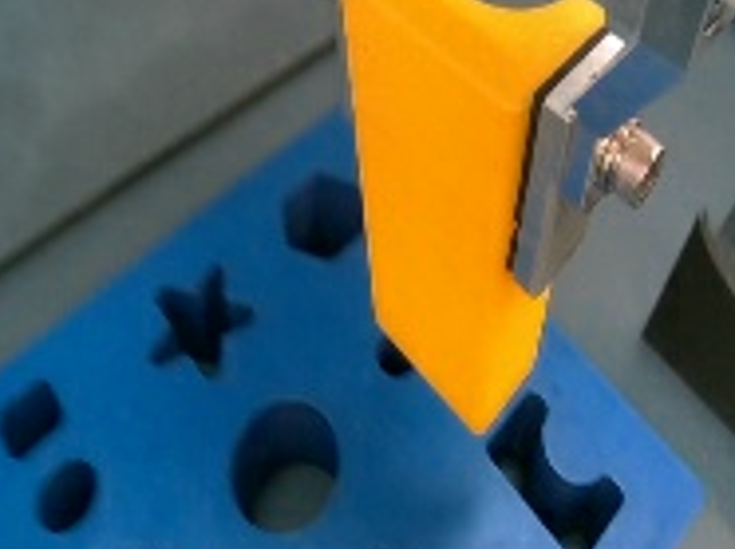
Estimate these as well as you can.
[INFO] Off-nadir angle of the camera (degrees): 37
